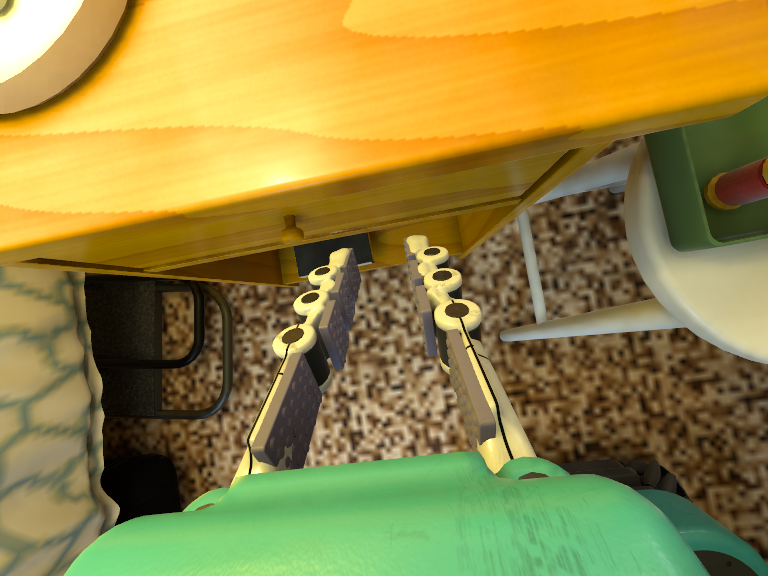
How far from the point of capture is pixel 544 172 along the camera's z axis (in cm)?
21.9

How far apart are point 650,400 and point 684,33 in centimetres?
81.5

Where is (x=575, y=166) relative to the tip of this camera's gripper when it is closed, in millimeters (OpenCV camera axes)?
(140, -81, 55)

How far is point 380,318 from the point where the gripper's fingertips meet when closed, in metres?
0.58

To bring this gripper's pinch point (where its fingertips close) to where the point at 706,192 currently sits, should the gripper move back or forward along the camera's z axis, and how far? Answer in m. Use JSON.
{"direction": "forward", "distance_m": 0.090}

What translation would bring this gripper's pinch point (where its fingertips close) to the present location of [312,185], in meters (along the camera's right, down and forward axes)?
(-0.031, -0.039, -0.022)

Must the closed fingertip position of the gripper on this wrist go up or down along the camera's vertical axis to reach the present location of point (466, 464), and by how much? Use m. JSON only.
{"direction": "down", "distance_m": 0.034}

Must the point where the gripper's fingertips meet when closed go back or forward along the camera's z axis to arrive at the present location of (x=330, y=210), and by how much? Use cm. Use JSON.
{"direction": "forward", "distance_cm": 7.5}

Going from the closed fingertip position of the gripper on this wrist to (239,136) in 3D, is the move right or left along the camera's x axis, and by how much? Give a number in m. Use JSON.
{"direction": "left", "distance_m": 0.065}

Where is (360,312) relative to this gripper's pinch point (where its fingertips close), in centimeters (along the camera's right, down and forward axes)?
(-5.9, 6.9, 57.9)

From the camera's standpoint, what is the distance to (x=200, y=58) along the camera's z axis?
0.13 m

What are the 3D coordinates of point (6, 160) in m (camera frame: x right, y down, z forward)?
(-0.190, -0.064, 0.143)

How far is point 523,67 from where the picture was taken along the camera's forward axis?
0.385 feet

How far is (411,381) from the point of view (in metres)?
0.71

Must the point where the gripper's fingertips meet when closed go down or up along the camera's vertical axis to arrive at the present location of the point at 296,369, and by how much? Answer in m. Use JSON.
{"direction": "down", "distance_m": 0.031}

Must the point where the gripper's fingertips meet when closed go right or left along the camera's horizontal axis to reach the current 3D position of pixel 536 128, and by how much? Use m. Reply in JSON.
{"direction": "right", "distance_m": 0.064}

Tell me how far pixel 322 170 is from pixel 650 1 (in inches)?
5.79

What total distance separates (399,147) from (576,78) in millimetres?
76

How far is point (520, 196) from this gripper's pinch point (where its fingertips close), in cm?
20.0

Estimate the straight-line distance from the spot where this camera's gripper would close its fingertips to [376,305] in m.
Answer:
0.58
